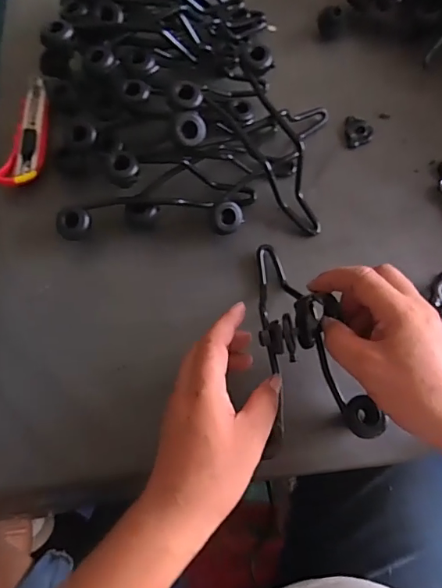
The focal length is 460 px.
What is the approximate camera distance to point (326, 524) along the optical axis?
1.623 ft

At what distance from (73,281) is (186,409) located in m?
0.206

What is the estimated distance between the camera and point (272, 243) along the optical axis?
46.7 centimetres

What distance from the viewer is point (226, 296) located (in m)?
0.464

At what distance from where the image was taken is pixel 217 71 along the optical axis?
53.0 centimetres

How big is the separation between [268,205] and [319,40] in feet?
0.832

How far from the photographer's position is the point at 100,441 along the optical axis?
42.0cm

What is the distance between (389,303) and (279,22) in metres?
0.444

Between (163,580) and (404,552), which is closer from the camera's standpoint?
(163,580)

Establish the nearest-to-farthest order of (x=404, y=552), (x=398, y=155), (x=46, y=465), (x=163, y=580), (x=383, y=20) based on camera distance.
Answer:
(x=163, y=580) < (x=46, y=465) < (x=404, y=552) < (x=398, y=155) < (x=383, y=20)

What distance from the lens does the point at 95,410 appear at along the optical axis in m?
0.429

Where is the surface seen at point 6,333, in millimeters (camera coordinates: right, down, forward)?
(-201, 37, 434)

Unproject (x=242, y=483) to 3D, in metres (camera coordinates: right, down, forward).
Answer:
(0.015, 0.128, 0.313)

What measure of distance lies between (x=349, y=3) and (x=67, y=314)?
1.677 ft

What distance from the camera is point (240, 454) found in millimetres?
312

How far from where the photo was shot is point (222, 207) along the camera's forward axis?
45.5 centimetres

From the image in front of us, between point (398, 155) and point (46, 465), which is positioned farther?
point (398, 155)

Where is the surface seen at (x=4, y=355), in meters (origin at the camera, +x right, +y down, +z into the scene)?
(-0.199, 0.056, 0.425)

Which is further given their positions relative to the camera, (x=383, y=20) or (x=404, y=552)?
(x=383, y=20)

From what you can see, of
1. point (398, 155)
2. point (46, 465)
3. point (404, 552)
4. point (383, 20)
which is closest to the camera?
point (46, 465)

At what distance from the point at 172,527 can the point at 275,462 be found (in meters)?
0.172

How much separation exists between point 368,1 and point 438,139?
205 millimetres

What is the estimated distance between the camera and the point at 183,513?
297 mm
